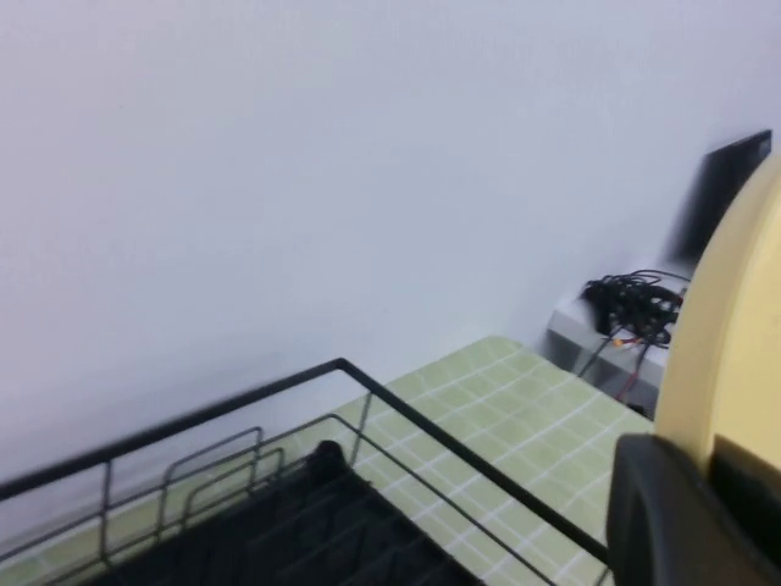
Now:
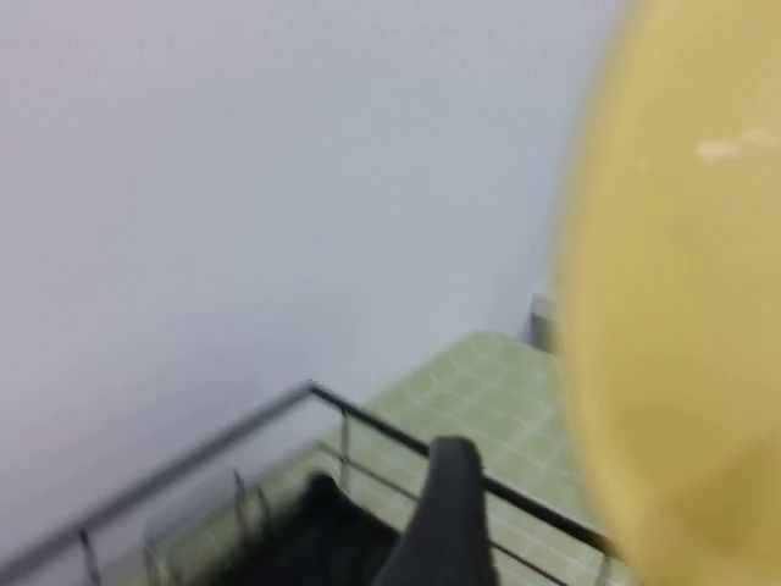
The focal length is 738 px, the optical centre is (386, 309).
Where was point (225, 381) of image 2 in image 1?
[221, 279]
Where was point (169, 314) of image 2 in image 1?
[186, 194]
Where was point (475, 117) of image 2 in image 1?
[528, 84]
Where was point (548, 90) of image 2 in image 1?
[602, 79]
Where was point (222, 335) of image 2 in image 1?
[231, 231]
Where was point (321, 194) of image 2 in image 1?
[364, 116]
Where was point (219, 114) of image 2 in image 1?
[291, 0]
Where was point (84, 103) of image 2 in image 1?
out of view
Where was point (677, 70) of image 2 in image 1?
out of view
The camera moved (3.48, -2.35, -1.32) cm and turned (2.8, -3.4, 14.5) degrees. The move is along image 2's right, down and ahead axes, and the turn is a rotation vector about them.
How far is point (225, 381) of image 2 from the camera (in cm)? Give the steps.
Same point in image 1: (221, 279)
Lens distortion: small
Corrected for the turn = (221, 279) rotated by (-2.8, 3.4, -14.5) degrees = (268, 351)
Shift in x = 268 - 225 = 43 px
Pixels from centre = 268 - 386 = -118 px
Depth = (focal length * move right - pixels from centre * move ahead) / shift = (738 * 3.48 - (-118) * (-1.32)) / 43 = (2568.24 - 155.76) / 43 = 2412.48 / 43 = 56.1 cm
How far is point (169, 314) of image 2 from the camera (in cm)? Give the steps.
Same point in image 1: (186, 194)
Lens distortion: small
Corrected for the turn = (186, 194) rotated by (-2.8, 3.4, -14.5) degrees = (215, 279)
Shift in x = 215 - 169 = 46 px
Pixels from centre = 215 - 386 = -171 px
Depth = (focal length * move right - pixels from centre * move ahead) / shift = (738 * 3.48 - (-171) * (-1.32)) / 46 = (2568.24 - 225.72) / 46 = 2342.52 / 46 = 50.9 cm
